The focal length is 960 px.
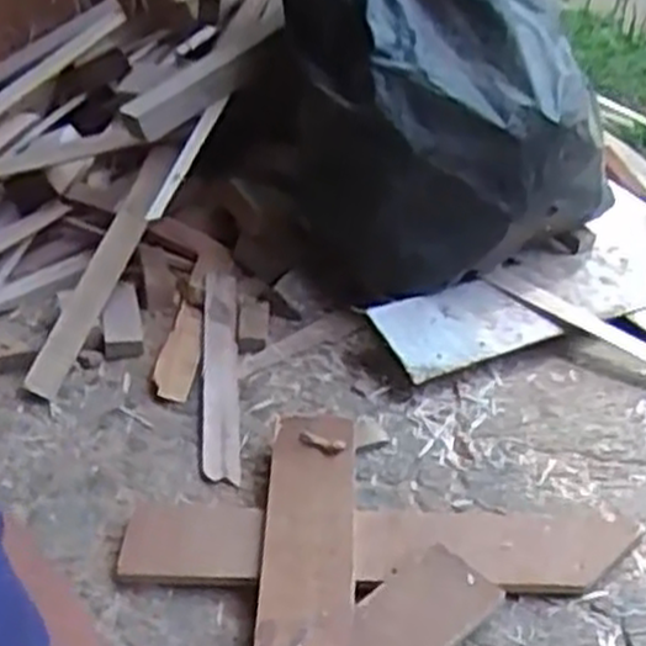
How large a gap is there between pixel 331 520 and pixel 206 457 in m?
0.127

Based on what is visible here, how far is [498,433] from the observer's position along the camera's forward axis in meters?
0.770

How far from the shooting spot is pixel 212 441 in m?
0.749

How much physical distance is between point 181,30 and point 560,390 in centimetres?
57.3

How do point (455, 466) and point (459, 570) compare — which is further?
point (455, 466)

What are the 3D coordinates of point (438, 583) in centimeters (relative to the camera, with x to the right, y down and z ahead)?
(7.6, 17.3, 62.2)

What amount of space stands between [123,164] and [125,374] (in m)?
0.358

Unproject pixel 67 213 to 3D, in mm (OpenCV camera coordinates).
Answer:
(-244, -102, 948)

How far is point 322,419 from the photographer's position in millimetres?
755

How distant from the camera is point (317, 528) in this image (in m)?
0.656

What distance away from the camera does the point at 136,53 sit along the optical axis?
43.29 inches

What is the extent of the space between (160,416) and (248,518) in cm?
13.9

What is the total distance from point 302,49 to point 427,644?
1.688 ft

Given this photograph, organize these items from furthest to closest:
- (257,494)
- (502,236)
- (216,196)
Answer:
(216,196) → (502,236) → (257,494)

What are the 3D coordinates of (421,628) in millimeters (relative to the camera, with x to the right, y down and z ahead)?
(62, 193, 592)

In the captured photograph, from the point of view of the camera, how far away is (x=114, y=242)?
2.963 feet

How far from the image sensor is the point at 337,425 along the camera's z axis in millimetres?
740

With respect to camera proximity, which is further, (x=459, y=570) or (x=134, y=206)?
(x=134, y=206)

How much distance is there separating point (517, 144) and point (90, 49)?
494mm

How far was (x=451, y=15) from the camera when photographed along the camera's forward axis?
830 mm

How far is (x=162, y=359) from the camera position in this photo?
32.26 inches

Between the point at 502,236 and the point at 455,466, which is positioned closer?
the point at 455,466

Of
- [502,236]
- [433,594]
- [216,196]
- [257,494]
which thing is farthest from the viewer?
[216,196]
